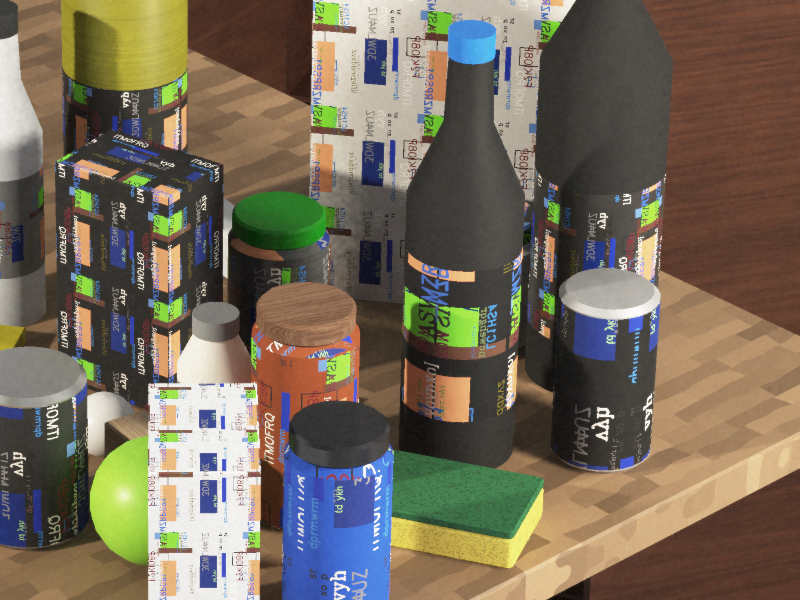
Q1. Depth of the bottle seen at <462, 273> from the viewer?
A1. 2.38 m.

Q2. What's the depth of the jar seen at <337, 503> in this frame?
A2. 2.23 m.

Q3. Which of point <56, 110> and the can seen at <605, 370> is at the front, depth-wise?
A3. The can seen at <605, 370>.

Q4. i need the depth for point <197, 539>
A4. 2.15 m.

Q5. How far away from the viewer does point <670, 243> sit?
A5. 3.39 m.

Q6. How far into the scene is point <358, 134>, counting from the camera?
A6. 2.60 m.

